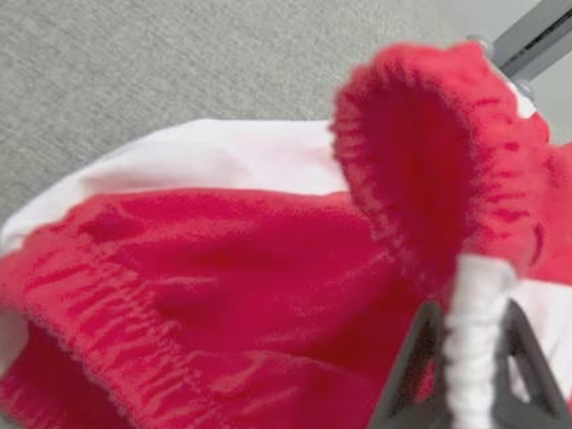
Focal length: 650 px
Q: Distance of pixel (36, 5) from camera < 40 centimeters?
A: Yes
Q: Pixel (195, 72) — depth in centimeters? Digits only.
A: 22.0
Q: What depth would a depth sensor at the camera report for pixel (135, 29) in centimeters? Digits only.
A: 21.5
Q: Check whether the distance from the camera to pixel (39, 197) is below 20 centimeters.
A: Yes
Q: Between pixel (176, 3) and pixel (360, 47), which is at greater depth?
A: pixel (360, 47)
